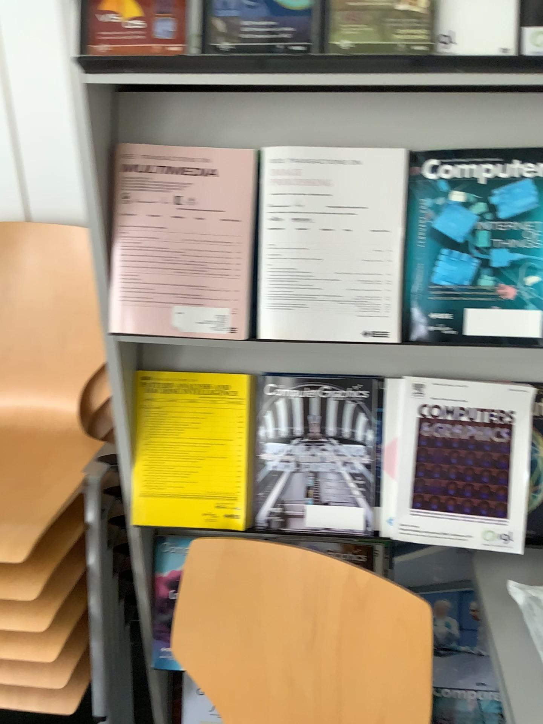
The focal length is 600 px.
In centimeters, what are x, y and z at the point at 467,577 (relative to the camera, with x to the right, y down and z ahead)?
(38, 43, 117)

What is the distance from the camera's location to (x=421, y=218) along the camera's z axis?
88 centimetres

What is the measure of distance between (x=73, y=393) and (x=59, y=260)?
0.29 meters

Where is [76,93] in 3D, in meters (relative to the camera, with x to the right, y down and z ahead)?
(-0.37, -0.49, 1.14)

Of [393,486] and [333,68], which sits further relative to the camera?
[393,486]

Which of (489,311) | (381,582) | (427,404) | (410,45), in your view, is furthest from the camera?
(427,404)

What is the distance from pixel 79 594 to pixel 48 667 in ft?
0.50

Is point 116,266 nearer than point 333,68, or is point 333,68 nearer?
point 333,68

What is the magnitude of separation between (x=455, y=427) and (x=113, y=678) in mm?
1011

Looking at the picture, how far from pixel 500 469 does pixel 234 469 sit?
45 centimetres

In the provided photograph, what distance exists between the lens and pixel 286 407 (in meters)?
1.04

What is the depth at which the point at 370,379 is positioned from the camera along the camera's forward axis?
1029mm

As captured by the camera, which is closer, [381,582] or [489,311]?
[489,311]

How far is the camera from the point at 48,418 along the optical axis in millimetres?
1314

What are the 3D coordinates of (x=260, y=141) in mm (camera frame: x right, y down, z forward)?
(-15, -319, 902)

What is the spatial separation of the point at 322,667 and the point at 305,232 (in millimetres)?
694

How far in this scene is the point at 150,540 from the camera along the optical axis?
1.17 m

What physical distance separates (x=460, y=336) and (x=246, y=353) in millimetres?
370

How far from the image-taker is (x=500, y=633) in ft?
3.04

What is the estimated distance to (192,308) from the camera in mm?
886

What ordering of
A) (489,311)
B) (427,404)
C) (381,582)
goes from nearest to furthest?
1. (489,311)
2. (381,582)
3. (427,404)

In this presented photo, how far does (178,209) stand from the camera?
0.88 metres

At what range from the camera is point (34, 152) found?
1254 millimetres
